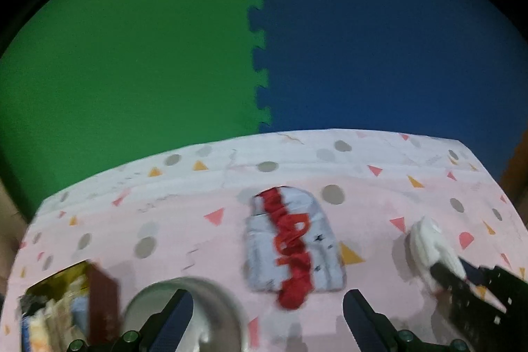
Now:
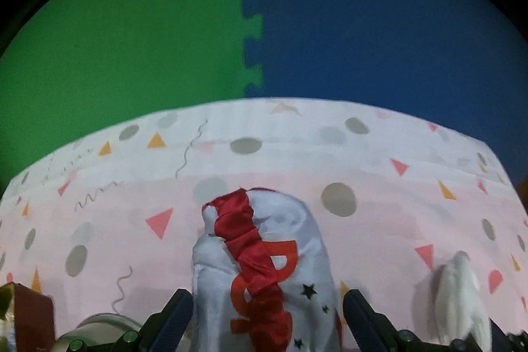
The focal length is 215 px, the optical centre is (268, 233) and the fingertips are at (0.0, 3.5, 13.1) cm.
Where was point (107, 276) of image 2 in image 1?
[176, 253]
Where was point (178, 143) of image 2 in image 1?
[217, 167]
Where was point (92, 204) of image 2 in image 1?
[152, 210]
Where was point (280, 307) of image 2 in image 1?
[304, 249]
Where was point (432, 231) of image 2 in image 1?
[404, 208]
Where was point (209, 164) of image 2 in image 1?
[244, 179]
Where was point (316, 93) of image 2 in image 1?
[311, 125]
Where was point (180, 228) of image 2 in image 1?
[231, 218]
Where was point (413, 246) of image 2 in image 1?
[389, 218]
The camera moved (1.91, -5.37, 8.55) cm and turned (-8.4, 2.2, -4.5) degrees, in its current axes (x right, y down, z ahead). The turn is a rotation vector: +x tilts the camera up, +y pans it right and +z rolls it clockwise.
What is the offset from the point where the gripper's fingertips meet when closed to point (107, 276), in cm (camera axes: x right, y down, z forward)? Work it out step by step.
Same point in image 1: (176, 253)
Lens distortion: too large to triangulate
Estimated depth ~ 13.7 cm
Right of the camera ~ -13.2 cm
Down from the camera ~ 3.5 cm
From the fingertips = (right, down, depth) - fingertips = (-13.2, 3.5, 13.7) - (0.0, 3.5, 13.1) = (-13.2, 0.0, 0.6) cm
Between the fingers? no
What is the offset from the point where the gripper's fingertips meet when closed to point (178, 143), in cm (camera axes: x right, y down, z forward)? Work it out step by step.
Same point in image 1: (217, 167)
Lens distortion: too large to triangulate
Estimated depth ~ 20.3 cm
Right of the camera ~ -9.7 cm
Down from the camera ~ -9.7 cm
From the fingertips = (right, down, depth) - fingertips = (-9.7, -9.7, 20.3) - (0.0, 3.5, 13.1) = (-9.7, -13.2, 7.2) cm
Between the fingers? no
